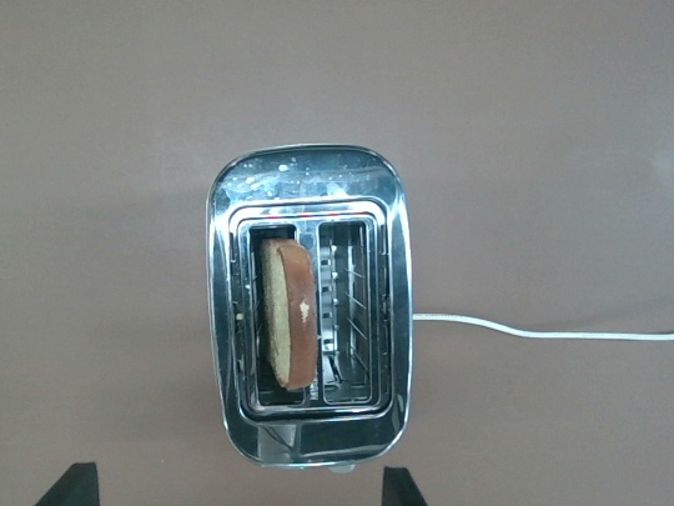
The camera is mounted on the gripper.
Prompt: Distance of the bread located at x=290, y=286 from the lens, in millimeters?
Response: about 312 mm

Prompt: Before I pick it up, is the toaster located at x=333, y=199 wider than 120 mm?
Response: yes

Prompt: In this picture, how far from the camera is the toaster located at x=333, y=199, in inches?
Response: about 13.9 in

